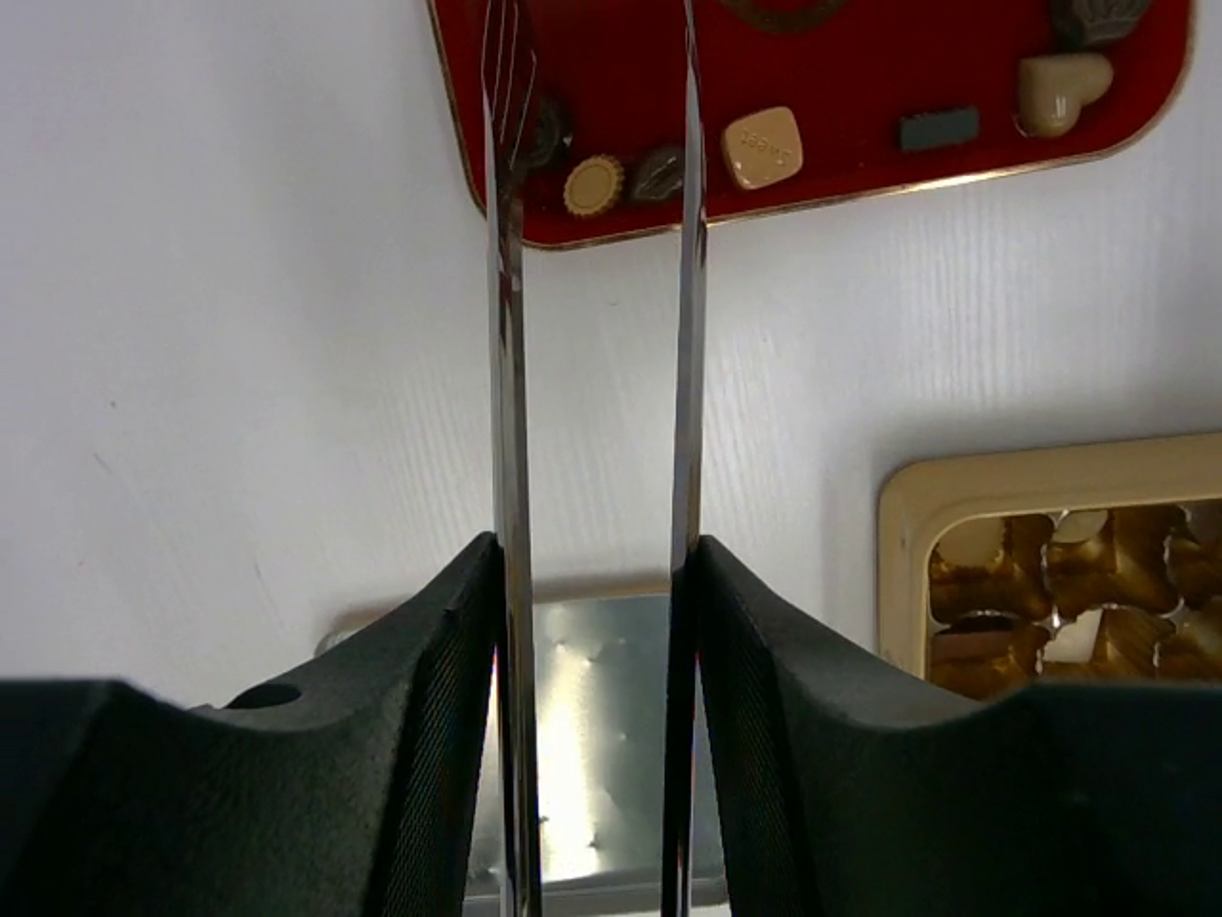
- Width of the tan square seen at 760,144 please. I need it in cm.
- 2.6 centimeters.
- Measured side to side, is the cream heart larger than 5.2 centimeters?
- No.
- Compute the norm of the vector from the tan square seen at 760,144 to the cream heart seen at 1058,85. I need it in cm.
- 9.9 centimeters.
